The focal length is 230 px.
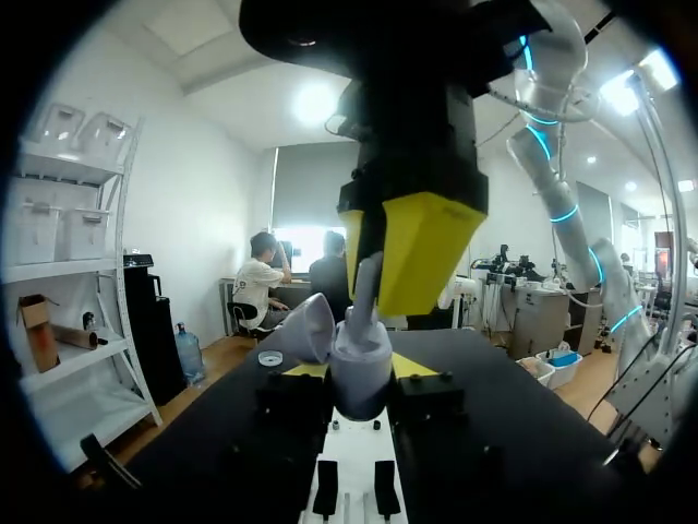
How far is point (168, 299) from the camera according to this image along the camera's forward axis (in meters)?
1.104

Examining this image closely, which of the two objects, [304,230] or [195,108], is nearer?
[195,108]

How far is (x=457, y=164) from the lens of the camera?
5.1 cm

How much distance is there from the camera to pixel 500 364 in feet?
1.469

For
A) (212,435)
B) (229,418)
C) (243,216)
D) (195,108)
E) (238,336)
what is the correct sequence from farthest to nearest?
(243,216) > (238,336) > (195,108) > (229,418) > (212,435)

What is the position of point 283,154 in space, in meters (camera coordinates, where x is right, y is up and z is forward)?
(-1.094, 1.612, 2.879)

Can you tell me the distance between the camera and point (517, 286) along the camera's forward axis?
1.668 metres

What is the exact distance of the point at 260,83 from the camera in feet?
4.609

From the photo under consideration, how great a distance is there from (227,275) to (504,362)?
8.924ft

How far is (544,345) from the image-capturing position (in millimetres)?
1321

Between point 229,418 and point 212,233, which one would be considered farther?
point 212,233

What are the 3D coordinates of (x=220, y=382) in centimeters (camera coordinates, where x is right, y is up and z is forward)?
(-28.4, -23.7, 36.5)

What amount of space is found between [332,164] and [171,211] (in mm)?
2061

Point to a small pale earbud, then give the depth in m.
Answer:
(368, 296), 0.075 m

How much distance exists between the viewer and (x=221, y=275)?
2.270 metres

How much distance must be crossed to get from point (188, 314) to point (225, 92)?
2.138 metres

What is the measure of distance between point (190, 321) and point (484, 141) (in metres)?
3.961

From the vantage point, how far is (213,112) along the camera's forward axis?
165.6cm
